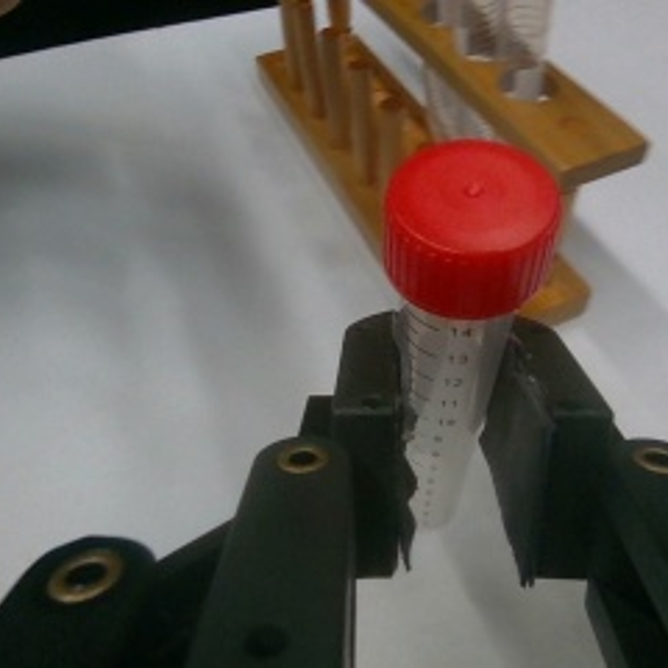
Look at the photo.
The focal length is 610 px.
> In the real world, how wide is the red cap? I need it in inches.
0.6 in
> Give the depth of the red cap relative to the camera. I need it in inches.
2.2 in
